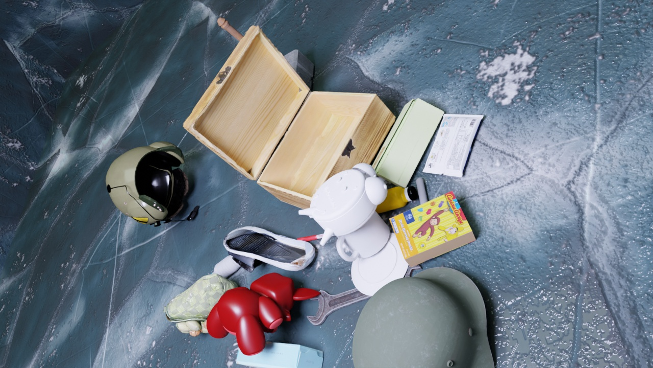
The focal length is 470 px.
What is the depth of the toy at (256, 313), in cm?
96.5
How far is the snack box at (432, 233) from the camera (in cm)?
85.4
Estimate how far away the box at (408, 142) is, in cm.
100.4
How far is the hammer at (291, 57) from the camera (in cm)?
123.6
